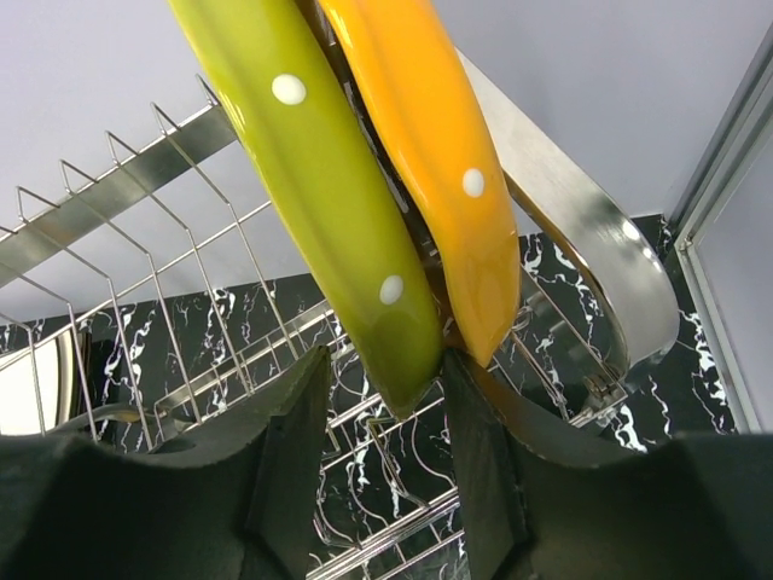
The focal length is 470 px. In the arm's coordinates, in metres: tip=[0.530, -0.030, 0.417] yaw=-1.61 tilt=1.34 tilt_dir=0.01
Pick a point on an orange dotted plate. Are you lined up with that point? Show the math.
Orange dotted plate: at (423, 134)
Going straight down, the gripper lands at: (385, 356)
Offset right in the image ~ 0.024 m
Offset up in the image ~ 0.031 m
Image right, in the arm's axes = (cos(yaw), sin(yaw)) = (cos(-1.61), sin(-1.61)) = (-0.039, -0.999)
Image up, in the arm's axes = (-sin(yaw), cos(yaw)) = (0.999, -0.039)
Move = offset right * image right + offset up * image up = 0.024 * (-0.039, -0.999) + 0.031 * (0.999, -0.039) = (0.030, -0.025) m
New position = tip + move = (0.530, -0.030) + (0.030, -0.025) = (0.560, -0.055) m
Length of the move = sqrt(0.030**2 + (-0.025)**2) = 0.039 m
Lined up (within 0.02 m)? 0.039 >= 0.02, so no
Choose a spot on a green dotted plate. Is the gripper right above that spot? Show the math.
Green dotted plate: at (327, 181)
Going straight down, the gripper lands at: (385, 356)
Offset right in the image ~ 0.003 m
Offset up in the image ~ 0.020 m
Image right, in the arm's axes = (cos(yaw), sin(yaw)) = (cos(-1.61), sin(-1.61)) = (-0.039, -0.999)
Image up, in the arm's axes = (-sin(yaw), cos(yaw)) = (0.999, -0.039)
Move = offset right * image right + offset up * image up = 0.003 * (-0.039, -0.999) + 0.020 * (0.999, -0.039) = (0.020, -0.004) m
New position = tip + move = (0.530, -0.030) + (0.020, -0.004) = (0.550, -0.034) m
Length of the move = sqrt(0.020**2 + (-0.004)**2) = 0.02040 m
Lined up (within 0.02 m)? 0.02040 >= 0.02, so no
